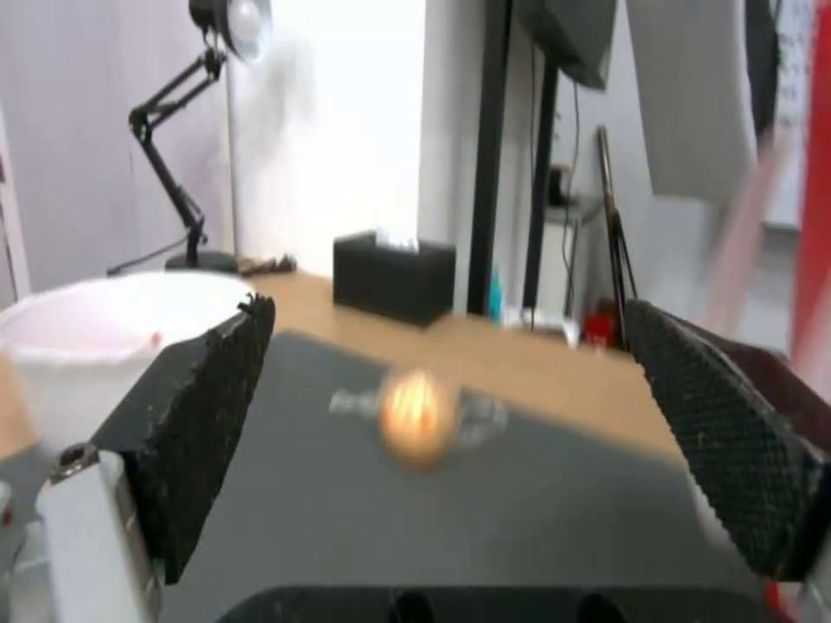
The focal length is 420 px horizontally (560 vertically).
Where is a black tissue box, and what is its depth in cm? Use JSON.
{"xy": [399, 284], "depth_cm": 73.8}
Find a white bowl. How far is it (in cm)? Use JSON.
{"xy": [93, 340], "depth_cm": 49.0}
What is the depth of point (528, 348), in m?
0.70
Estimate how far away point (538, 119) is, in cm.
133.3
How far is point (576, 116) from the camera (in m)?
2.70
